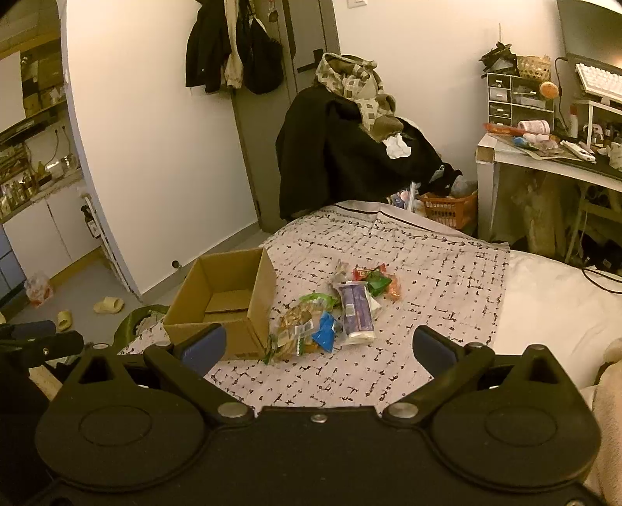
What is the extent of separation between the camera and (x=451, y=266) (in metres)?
0.550

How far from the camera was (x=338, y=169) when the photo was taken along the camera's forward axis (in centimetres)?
75.9

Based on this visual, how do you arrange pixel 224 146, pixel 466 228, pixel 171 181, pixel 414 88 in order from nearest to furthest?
pixel 466 228, pixel 414 88, pixel 171 181, pixel 224 146

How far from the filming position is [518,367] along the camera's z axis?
0.064 m

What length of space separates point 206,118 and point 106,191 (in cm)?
70.2

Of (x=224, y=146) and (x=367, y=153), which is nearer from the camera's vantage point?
(x=367, y=153)

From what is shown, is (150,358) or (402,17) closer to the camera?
(150,358)

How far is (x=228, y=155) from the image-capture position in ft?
5.376

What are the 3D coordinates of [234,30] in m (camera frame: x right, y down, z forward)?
(-0.427, -1.138, 1.086)

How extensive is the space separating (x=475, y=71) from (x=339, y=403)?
3.528ft

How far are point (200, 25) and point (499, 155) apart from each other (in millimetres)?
1553

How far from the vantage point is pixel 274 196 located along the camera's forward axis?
5.713 ft

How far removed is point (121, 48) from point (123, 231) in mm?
956

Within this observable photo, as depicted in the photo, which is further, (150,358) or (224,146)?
(224,146)

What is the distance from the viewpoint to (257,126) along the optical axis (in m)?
1.539

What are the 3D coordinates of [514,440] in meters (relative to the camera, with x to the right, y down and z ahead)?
(0.038, 0.036, 0.038)

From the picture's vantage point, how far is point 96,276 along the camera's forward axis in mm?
1737

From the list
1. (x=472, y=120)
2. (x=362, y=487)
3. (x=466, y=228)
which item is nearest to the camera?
(x=362, y=487)

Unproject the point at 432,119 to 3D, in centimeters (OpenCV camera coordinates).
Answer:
(43.5, -52.5, 96.5)

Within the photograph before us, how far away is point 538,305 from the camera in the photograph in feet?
1.364

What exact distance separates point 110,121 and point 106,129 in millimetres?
44

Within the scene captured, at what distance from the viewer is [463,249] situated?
0.596m

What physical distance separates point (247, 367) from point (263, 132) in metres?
1.420
